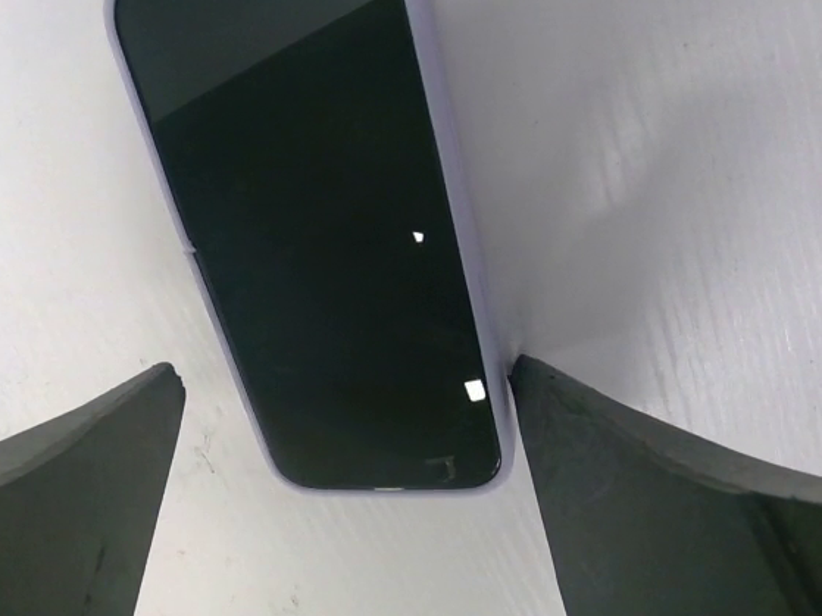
Is the phone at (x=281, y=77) located on the left relative to the gripper in this image?
yes

In the direction the gripper is pointing, how far off is the phone? Measure in m.
around 0.042 metres

